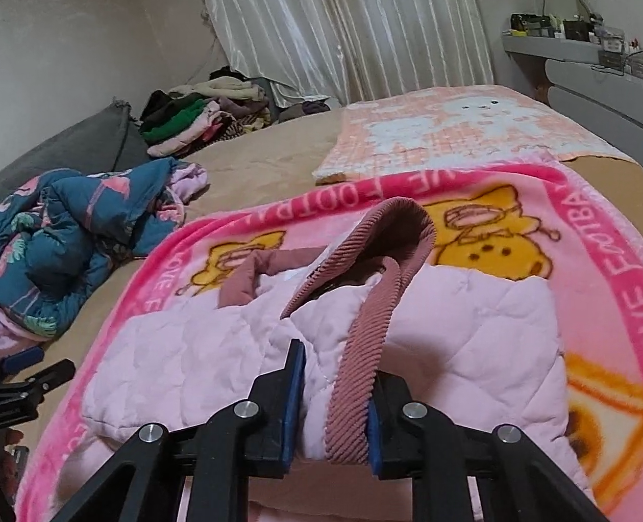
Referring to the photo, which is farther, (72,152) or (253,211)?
(72,152)

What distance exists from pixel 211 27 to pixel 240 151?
182.0 centimetres

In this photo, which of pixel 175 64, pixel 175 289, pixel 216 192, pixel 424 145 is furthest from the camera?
pixel 175 64

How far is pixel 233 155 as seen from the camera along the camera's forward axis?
51.44 inches

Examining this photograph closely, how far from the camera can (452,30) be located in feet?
5.995

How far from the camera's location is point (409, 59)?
2072mm

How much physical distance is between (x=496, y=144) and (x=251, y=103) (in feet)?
6.444

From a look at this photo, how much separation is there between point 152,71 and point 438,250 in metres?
2.946

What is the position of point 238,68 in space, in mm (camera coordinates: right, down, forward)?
(-707, -1620, 2206)

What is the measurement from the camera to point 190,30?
2066 mm

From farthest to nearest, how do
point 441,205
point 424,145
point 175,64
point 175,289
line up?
point 175,64, point 424,145, point 175,289, point 441,205

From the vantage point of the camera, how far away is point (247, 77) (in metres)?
2.246

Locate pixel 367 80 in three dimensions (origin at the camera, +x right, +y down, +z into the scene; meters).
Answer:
(0.358, -1.447, 2.183)

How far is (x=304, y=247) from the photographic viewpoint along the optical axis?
50.8 centimetres

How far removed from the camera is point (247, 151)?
1.284 meters

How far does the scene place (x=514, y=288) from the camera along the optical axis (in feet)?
0.800

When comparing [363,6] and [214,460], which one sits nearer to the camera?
[214,460]

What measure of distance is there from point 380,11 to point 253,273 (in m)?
2.467

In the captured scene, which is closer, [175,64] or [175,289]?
[175,289]

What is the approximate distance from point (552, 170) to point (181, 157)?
2.013 m

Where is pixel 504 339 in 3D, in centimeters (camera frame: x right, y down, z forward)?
(14.4, 6.1, 21.0)

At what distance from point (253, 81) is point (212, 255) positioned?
7.090ft

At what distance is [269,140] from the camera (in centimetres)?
129.3
